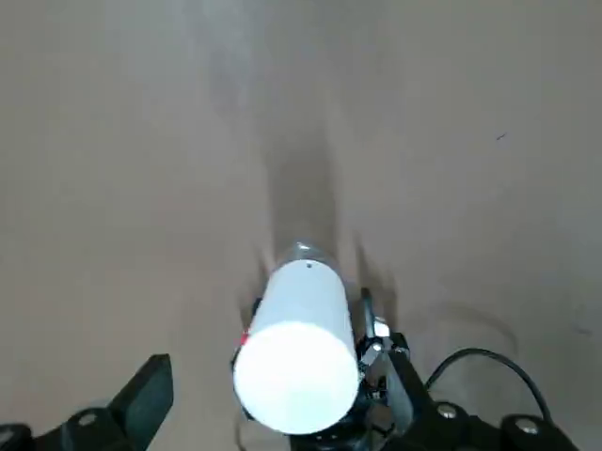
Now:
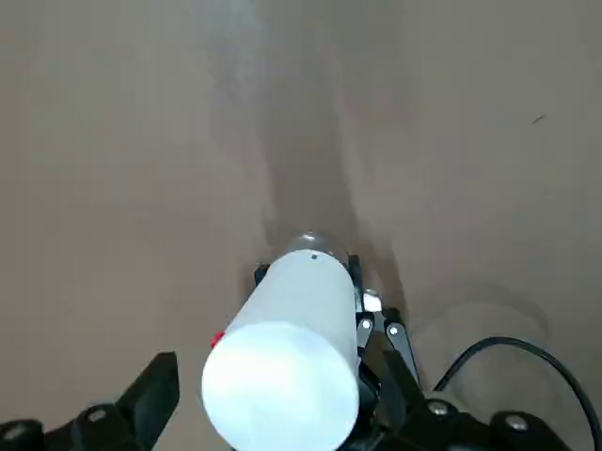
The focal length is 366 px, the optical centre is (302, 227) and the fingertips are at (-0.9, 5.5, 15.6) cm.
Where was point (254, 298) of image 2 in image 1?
[266, 303]
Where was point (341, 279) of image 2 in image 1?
[334, 283]
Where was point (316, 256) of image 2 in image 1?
[311, 265]
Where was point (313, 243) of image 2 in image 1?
[307, 254]
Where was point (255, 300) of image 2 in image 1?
[267, 304]
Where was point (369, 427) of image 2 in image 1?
[364, 426]
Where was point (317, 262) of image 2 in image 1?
[312, 270]
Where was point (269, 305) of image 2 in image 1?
[281, 308]
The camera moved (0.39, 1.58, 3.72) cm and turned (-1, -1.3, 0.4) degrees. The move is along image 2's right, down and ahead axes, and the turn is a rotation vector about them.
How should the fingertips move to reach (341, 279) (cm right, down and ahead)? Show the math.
Same point in image 1: (334, 283)
Lens distortion: small
Without the rotation = (334, 283) rotated by (1, 1.3, -0.4) degrees = (343, 276)
Shift in y = 276 − 279 = -3 px, too small to triangulate
Depth ≈ 20.8 cm
Right of the camera = (x − centre x) × depth ÷ focal length = (341 − 302) × 20.8 ÷ 366 = 2.2 cm
Down from the camera = (y − centre y) × depth ÷ focal length = (279 − 227) × 20.8 ÷ 366 = 3.0 cm
From the fingertips = (right, down, depth) − fingertips = (2.2, 3.0, 20.8) − (-0.9, 5.5, 15.6) = (3.1, -2.5, 5.2) cm
Between the fingers? no
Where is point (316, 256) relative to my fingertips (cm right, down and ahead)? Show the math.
Same point in image 1: (311, 265)
Lens distortion: small
Without the rotation = (311, 265) rotated by (1, 1.3, -0.4) degrees = (320, 258)
Shift in x = 320 − 316 = 4 px, too small to triangulate
Depth ≈ 22.4 cm
Right of the camera = (x − centre x) × depth ÷ focal length = (316 − 302) × 22.4 ÷ 366 = 0.9 cm
Down from the camera = (y − centre y) × depth ÷ focal length = (256 − 227) × 22.4 ÷ 366 = 1.8 cm
From the fingertips = (right, down, depth) − fingertips = (0.9, 1.8, 22.4) − (-0.9, 5.5, 15.6) = (1.8, -3.7, 6.8) cm
Between the fingers? no
